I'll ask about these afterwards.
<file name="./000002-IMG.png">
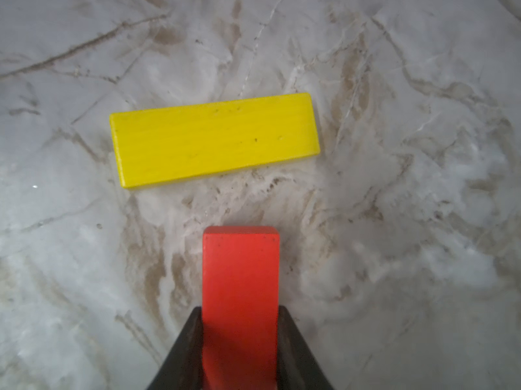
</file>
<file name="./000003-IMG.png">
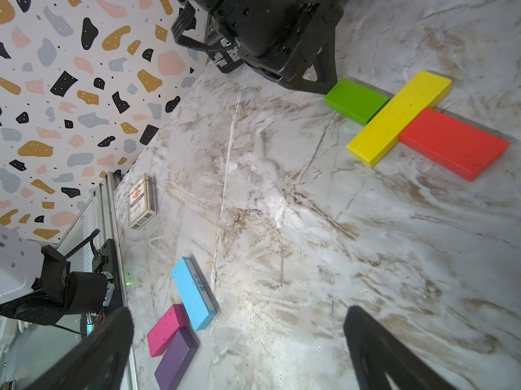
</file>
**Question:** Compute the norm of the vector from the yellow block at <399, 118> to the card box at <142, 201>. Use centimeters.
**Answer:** Straight line: 39.7 centimetres.

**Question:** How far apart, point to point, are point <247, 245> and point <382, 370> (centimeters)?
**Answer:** Roughly 19.6 centimetres.

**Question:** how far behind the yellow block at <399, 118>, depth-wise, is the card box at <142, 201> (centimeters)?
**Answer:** The gap is 17.7 centimetres.

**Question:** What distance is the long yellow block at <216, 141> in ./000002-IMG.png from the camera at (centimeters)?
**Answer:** 9.2 centimetres, roughly.

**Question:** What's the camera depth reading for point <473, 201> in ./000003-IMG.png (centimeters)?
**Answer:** 18.1 centimetres from the camera.

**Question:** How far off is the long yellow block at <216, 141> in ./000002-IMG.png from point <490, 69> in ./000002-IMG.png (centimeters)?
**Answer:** Estimated: 20.0 centimetres.

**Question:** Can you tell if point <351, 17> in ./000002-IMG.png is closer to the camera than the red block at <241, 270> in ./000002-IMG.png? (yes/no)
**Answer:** No.

